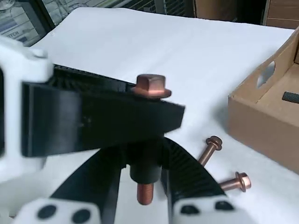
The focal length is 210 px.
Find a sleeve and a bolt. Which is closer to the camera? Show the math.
Sleeve: pixel (144, 168), depth: about 12.5 cm
Bolt: pixel (150, 86), depth: about 9.8 cm
Comparison: 9.8 < 12.5
Closer: bolt
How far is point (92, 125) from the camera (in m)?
0.078
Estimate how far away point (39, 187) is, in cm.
27.1
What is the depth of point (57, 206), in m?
0.074
